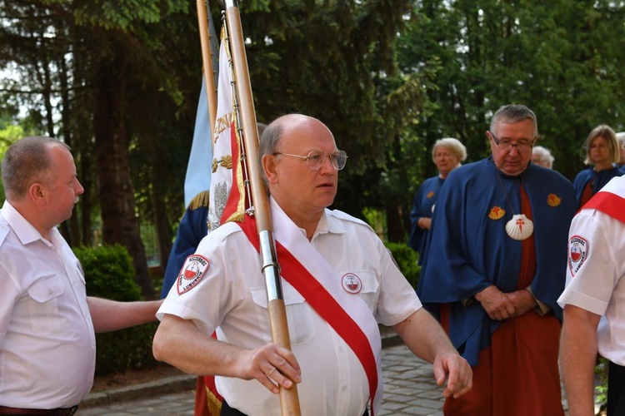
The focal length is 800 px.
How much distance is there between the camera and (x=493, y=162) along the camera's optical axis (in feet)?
16.1

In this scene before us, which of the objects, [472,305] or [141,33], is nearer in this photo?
[472,305]

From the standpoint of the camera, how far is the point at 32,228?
332 centimetres

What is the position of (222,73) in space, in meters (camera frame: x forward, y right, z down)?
(4.16, -0.47, -0.70)

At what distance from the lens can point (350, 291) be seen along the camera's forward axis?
2811mm

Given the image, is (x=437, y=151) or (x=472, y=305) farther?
(x=437, y=151)

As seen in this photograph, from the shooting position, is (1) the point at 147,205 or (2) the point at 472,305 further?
(1) the point at 147,205

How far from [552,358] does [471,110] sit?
1813 cm

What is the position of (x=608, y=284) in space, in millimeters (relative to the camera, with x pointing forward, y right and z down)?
(2758, 1017, 262)

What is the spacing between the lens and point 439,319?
4.96 m

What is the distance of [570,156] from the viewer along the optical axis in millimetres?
23438

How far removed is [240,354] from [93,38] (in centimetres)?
1013

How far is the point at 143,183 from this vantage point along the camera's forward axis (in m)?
16.7

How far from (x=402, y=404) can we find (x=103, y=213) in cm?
708

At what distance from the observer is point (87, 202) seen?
16.9 meters

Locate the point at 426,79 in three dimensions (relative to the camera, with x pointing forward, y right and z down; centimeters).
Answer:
(1421, 201, -228)

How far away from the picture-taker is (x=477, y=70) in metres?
22.0

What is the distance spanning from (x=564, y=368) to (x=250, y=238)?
1.20 metres

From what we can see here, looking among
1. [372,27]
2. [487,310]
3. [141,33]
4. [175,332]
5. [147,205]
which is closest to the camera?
[175,332]

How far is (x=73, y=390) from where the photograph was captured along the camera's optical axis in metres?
3.27

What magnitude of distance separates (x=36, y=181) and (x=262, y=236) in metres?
1.24

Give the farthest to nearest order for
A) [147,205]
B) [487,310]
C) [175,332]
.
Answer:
1. [147,205]
2. [487,310]
3. [175,332]

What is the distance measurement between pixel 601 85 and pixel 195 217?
786 inches
